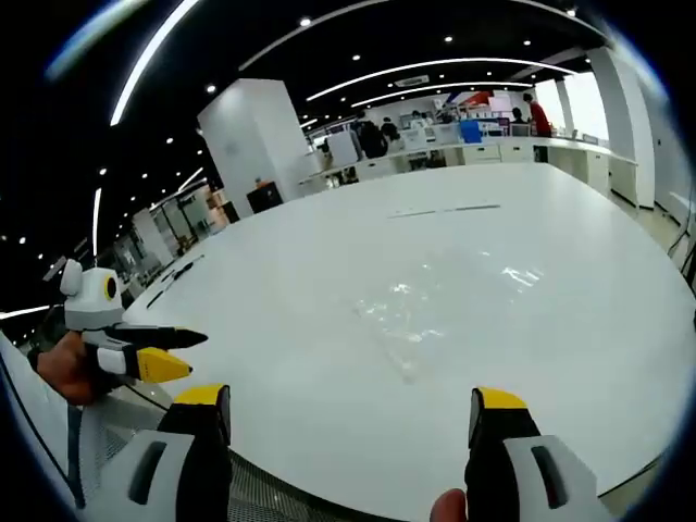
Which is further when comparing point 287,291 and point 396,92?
point 396,92

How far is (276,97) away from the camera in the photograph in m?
2.217

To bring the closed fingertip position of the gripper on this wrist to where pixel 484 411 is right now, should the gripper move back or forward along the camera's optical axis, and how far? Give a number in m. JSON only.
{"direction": "back", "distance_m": 0.058}

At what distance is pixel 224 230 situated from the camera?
1454 mm

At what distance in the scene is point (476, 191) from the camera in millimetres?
560

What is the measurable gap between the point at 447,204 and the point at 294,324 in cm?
46.8

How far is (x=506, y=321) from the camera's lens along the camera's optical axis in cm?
21.2

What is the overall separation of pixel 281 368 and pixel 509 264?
0.352m

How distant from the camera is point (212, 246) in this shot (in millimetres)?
1132

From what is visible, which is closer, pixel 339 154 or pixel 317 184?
pixel 339 154

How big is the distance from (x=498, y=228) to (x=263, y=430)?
1.612ft

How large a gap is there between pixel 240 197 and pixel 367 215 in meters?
2.634

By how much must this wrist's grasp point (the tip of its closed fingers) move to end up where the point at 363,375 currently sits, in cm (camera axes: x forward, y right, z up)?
(9.7, 0.3, -4.9)

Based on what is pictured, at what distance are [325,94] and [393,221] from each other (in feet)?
17.932

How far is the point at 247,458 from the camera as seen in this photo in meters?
0.165

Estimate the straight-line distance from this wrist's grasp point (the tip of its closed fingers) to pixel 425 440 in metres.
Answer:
0.098

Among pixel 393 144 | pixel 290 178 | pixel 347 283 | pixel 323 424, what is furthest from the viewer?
pixel 290 178

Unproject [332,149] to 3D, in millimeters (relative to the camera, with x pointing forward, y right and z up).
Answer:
(2260, -194, 1404)

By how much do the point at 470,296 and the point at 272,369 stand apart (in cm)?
27.2

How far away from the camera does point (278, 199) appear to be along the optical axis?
8.099ft

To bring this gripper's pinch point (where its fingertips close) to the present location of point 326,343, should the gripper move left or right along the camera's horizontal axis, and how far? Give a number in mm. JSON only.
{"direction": "left", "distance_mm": 41}

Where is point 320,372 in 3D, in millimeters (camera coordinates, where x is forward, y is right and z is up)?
(245, -34, -110)

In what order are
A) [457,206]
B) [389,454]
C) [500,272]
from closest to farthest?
[389,454] < [500,272] < [457,206]

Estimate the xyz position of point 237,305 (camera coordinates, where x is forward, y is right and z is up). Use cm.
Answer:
(44.3, -23.8, -6.1)

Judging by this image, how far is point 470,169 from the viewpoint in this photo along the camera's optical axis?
0.807 meters

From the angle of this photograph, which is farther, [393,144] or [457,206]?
[393,144]

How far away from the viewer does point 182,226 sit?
433.3 centimetres
